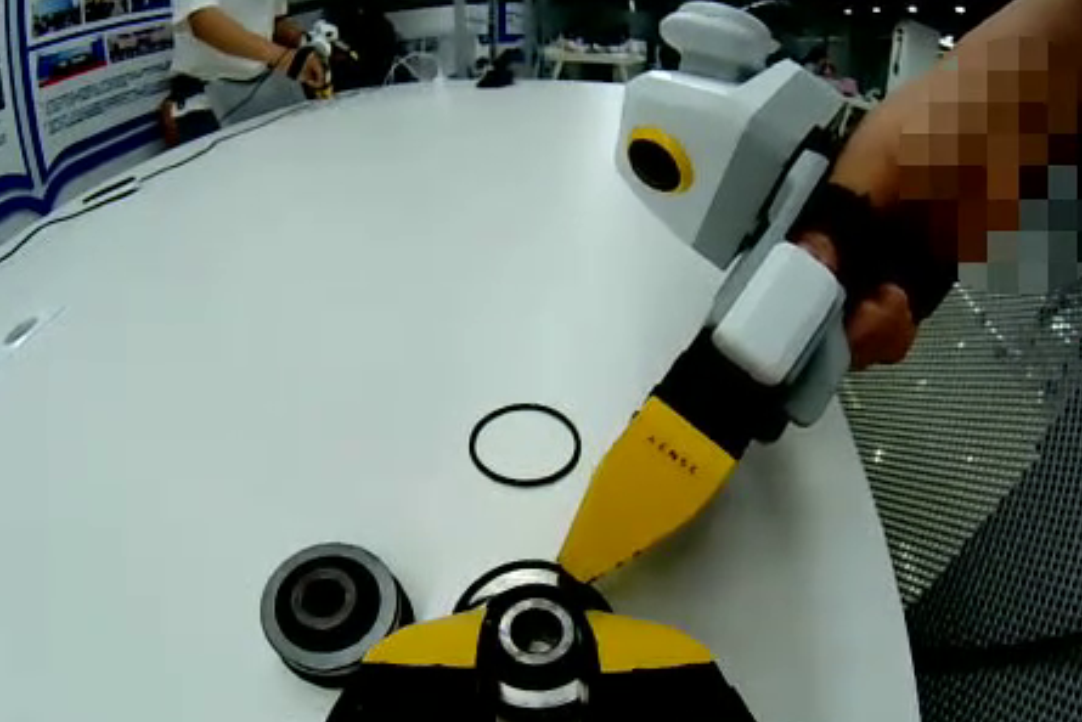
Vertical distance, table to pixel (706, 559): 0 millimetres.
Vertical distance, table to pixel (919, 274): 85 millimetres.
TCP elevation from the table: 27 millimetres.
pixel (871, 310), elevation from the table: 76 millimetres.
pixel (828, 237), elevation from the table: 101 millimetres.
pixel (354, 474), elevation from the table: 0 millimetres.
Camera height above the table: 145 millimetres.
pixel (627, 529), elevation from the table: 46 millimetres.
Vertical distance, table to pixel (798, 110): 131 millimetres.
